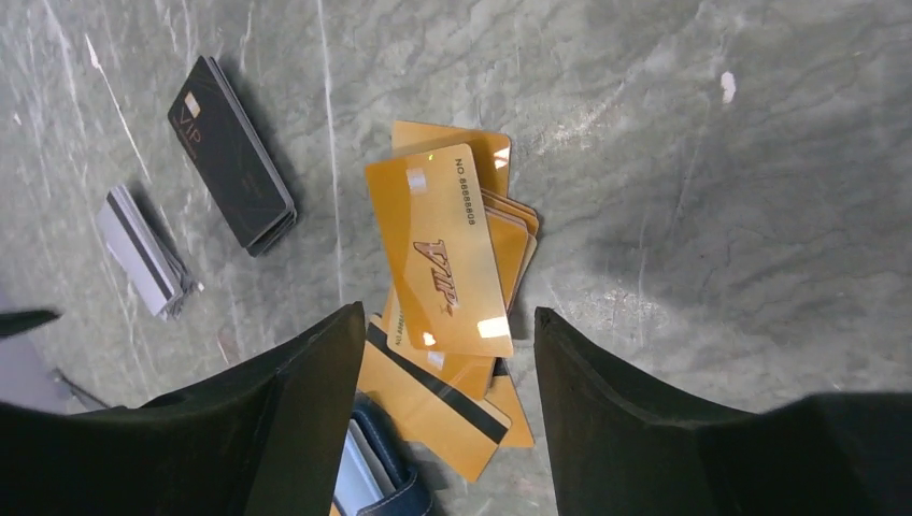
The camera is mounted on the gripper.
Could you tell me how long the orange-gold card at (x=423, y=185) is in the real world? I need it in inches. 3.3in
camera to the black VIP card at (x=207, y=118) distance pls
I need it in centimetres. 23.7cm
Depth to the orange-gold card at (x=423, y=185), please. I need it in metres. 0.183m
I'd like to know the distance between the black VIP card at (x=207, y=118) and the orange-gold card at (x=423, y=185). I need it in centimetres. 13.5cm
